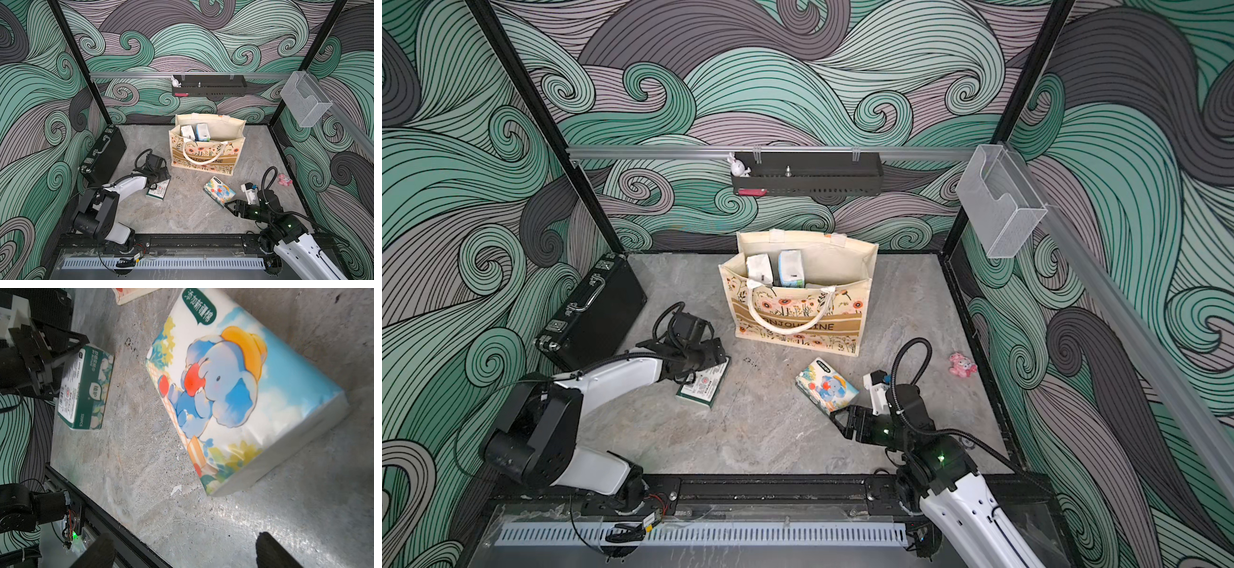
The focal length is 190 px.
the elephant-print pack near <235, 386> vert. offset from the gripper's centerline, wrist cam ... up 6.2 cm
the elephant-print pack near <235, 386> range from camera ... 11.5 cm
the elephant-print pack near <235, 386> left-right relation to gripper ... right
